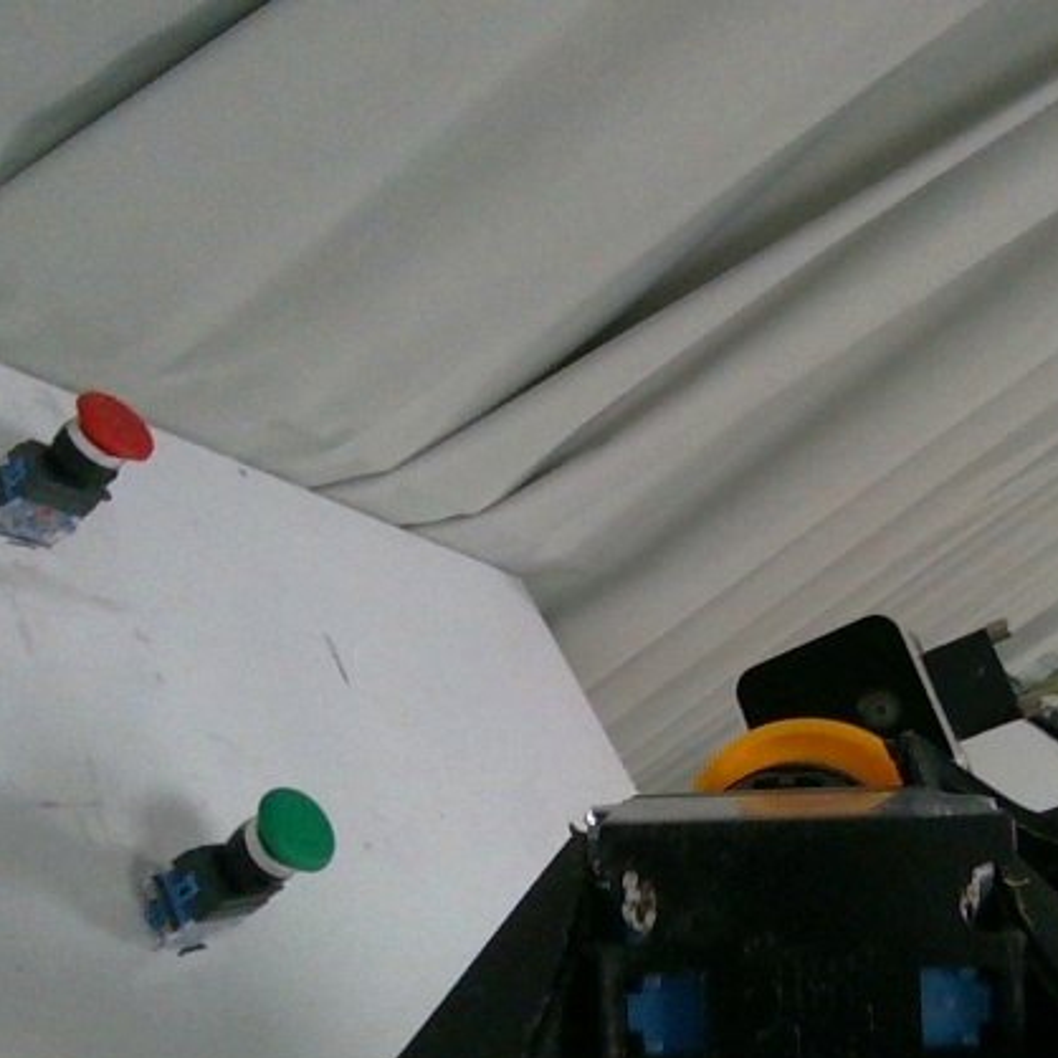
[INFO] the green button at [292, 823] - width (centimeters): 3.8
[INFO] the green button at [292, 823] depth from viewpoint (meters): 0.409
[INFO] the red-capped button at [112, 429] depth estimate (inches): 18.1
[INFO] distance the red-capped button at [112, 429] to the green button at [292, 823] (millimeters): 205
